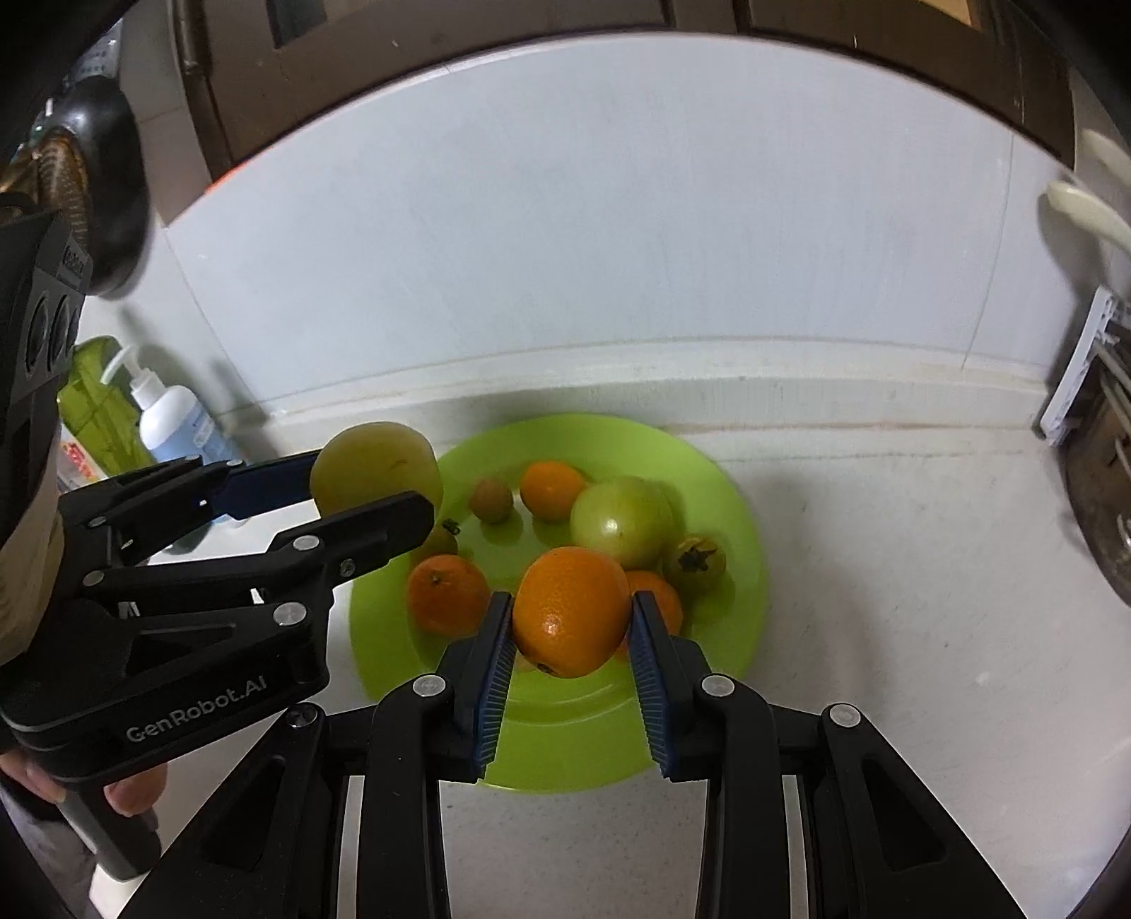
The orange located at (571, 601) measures 2.9 cm across.
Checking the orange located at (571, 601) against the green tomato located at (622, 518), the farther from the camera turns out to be the green tomato.
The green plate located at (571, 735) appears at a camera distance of 16.3 cm.
